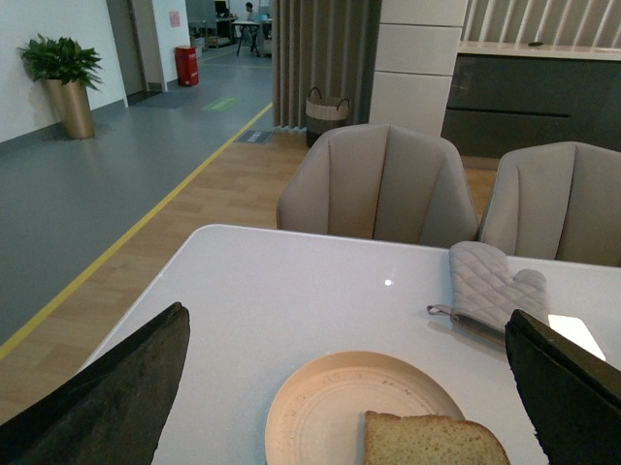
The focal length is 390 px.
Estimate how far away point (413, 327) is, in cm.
59.2
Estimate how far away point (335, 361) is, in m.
0.50
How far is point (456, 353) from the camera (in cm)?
54.8
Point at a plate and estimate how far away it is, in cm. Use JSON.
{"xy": [320, 408], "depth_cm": 46.5}
